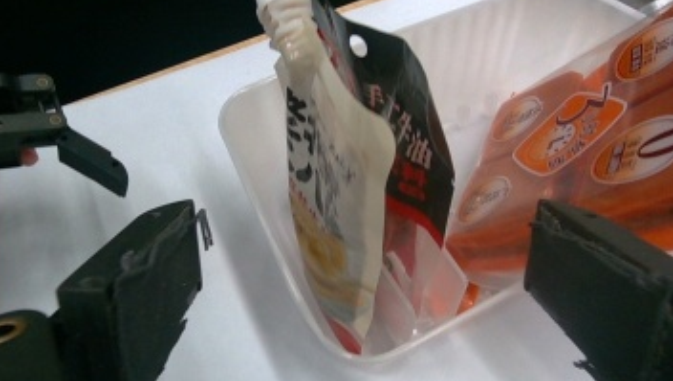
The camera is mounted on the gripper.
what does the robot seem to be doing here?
it looks like it's picking packaged goods out of a container or putting them in.
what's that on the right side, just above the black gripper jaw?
it's a clear and orange plastic packet with printed labels on it.
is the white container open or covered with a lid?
it's open, with no lid on it.
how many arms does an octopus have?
an octopus has eight arms.
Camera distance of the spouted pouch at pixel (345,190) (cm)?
Approximately 11.9cm.
